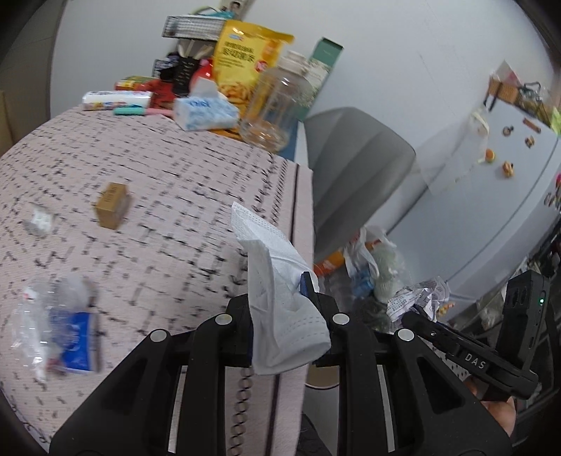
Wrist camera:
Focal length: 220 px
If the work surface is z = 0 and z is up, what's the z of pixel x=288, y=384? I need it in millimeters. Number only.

0

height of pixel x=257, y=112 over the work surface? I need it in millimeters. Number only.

73

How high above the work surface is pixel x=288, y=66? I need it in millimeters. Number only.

192

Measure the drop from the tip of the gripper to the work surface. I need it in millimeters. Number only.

93

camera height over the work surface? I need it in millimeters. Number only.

201

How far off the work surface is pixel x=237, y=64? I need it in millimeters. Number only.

147

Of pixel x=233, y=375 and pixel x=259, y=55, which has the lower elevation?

pixel x=233, y=375

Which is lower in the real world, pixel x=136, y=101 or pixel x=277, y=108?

pixel x=136, y=101

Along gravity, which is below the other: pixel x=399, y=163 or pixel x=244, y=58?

pixel x=399, y=163

